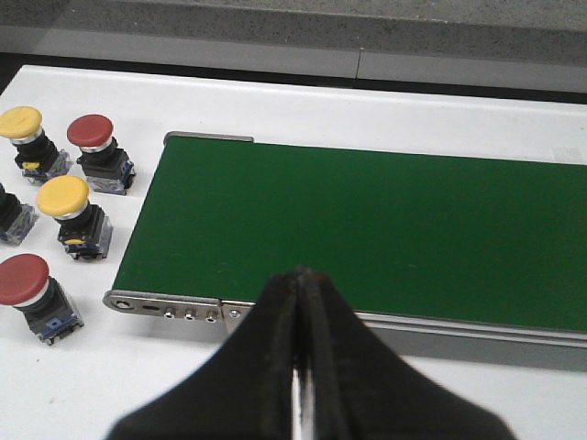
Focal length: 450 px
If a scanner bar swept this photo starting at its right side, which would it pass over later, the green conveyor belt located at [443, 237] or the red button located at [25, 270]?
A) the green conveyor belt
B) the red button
B
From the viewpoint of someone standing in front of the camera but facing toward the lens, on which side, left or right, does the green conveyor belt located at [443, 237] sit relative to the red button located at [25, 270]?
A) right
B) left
B
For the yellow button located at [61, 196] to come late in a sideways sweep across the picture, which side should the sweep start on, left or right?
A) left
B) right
B
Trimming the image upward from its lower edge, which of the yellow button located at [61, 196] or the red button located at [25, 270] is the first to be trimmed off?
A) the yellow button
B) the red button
B
